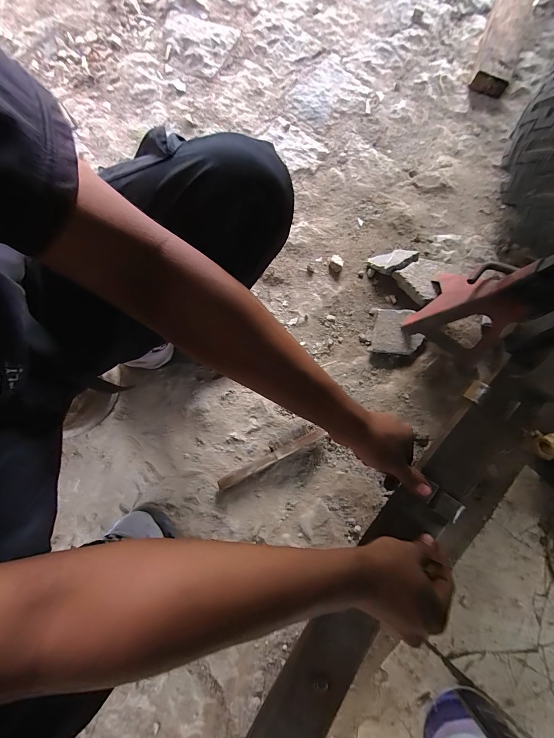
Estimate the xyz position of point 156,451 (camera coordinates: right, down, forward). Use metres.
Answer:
(-0.251, 0.172, 0.627)

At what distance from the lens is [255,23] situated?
80.5cm

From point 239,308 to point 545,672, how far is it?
84.3cm

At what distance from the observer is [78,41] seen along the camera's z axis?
780 mm

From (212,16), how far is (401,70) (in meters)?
0.517

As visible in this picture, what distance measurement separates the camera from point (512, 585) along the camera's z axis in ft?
1.879

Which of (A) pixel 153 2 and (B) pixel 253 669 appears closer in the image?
(B) pixel 253 669

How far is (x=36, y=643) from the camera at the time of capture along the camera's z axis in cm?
18.7

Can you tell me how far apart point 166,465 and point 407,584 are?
0.485 meters

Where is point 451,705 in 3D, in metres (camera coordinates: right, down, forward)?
(0.296, 0.572, 0.513)

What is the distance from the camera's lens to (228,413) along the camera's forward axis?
64.8 centimetres

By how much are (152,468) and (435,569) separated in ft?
1.698

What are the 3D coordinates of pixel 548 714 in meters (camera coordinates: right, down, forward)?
(0.482, 0.612, 0.536)

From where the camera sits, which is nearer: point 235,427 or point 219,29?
point 235,427

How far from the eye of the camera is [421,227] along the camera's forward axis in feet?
2.451

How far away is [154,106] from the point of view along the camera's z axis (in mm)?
759

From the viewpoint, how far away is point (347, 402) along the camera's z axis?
12.09 inches

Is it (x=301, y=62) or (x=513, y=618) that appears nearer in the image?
(x=513, y=618)

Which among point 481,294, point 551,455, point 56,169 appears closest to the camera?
point 56,169

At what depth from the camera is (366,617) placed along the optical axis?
36.3 cm

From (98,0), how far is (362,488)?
136.8 cm

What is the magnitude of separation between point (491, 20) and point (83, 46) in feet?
3.393

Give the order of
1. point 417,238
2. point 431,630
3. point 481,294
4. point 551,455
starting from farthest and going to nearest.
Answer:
point 417,238
point 551,455
point 481,294
point 431,630
